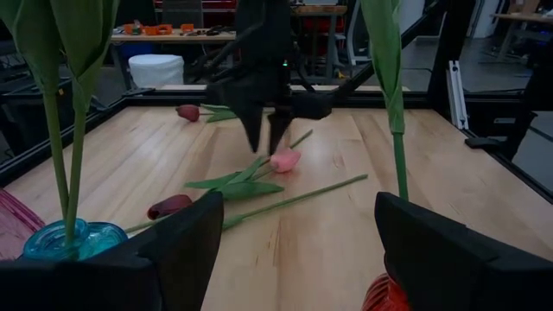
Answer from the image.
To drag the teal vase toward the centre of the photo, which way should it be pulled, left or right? Right.
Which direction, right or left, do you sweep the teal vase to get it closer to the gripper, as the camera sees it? Right.
